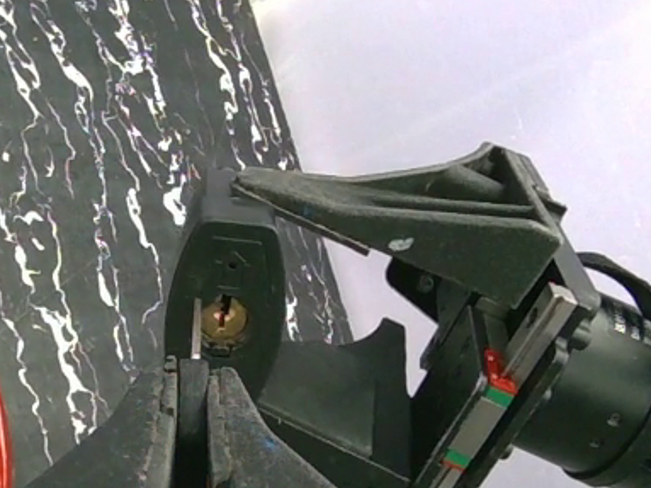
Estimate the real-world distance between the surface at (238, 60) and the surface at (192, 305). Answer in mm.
691 mm

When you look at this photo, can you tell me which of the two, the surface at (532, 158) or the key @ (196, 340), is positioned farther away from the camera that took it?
the surface at (532, 158)

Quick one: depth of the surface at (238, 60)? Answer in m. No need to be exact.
0.83 m

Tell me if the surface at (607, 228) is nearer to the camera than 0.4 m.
no

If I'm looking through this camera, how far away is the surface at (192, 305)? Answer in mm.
180 mm

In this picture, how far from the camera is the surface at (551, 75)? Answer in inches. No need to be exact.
30 in

